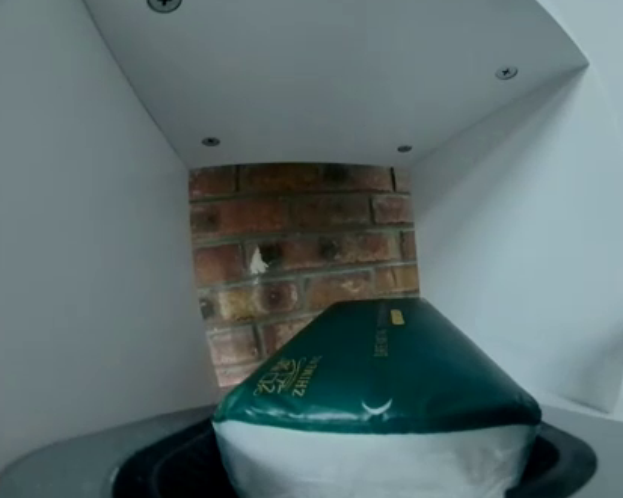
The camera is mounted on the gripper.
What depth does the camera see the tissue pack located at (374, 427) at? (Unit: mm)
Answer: Close to 49 mm.
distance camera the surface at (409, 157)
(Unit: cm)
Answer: The depth is 24.2 cm.
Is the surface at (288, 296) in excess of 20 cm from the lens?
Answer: yes
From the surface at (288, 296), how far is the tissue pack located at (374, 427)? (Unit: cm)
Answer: I'd say 28.1 cm.
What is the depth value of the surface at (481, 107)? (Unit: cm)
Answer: The depth is 13.9 cm.
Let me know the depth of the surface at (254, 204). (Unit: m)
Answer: Looks like 0.329 m.
